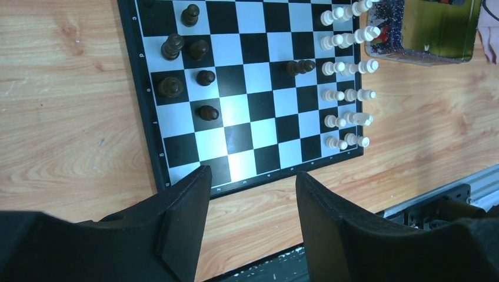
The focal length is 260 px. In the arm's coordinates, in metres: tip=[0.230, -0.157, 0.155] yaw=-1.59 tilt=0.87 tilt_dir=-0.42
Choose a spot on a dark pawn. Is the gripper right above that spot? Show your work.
Dark pawn: at (172, 46)
Spot straight below the gripper: (201, 149)
Gap right in the picture ≈ -0.034 m
Gap up in the picture ≈ 0.091 m
Picture right, in the arm's axes = (cos(yaw), sin(yaw)) = (cos(-1.59), sin(-1.59)) = (-0.019, -1.000)
Picture up, in the arm's axes = (-sin(yaw), cos(yaw)) = (1.000, -0.019)
Move = gap right × picture right + gap up × picture up = -0.034 × (-0.019, -1.000) + 0.091 × (1.000, -0.019) = (0.092, 0.032) m
New position = tip + move = (0.230, -0.157) + (0.092, 0.032) = (0.322, -0.125) m
Length of the move = √(0.092² + 0.032²) = 0.097 m
Lined up (within 0.02 m)? 0.097 ≥ 0.02, so no
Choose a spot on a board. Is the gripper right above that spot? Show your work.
Board: at (260, 144)
Spot straight below the gripper: (201, 149)
Gap right in the picture ≈ 0.070 m
Gap up in the picture ≈ 0.004 m
Picture right, in the arm's axes = (cos(yaw), sin(yaw)) = (cos(-1.59), sin(-1.59)) = (-0.019, -1.000)
Picture up, in the arm's axes = (-sin(yaw), cos(yaw)) = (1.000, -0.019)
Move = gap right × picture right + gap up × picture up = 0.070 × (-0.019, -1.000) + 0.004 × (1.000, -0.019) = (0.003, -0.070) m
New position = tip + move = (0.230, -0.157) + (0.003, -0.070) = (0.233, -0.227) m
Length of the move = √(0.003² + (-0.070)²) = 0.070 m
Lined up (within 0.02 m)? 0.070 ≥ 0.02, so no
